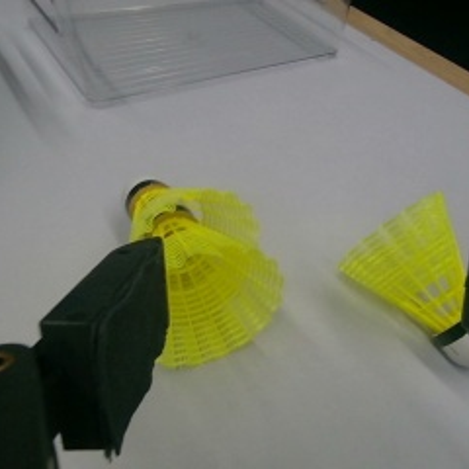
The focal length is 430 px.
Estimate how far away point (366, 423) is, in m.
0.184
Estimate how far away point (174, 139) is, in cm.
29.8
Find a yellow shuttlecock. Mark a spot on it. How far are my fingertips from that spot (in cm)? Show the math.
Where the fingertips would meet: at (312, 259), depth ≈ 11.2 cm
Yellow shuttlecock: at (223, 276), depth ≈ 20.2 cm
Ahead = object depth - fingertip depth = 20.2 - 11.2 = 9.0 cm
Right of the fingertips ≈ -3.5 cm
Down from the fingertips ≈ 1.4 cm
Distance = √(ahead² + right² + down²) = √(9.0² + (-3.5)² + 1.4²) = 9.8 cm
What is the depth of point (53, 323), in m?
0.062
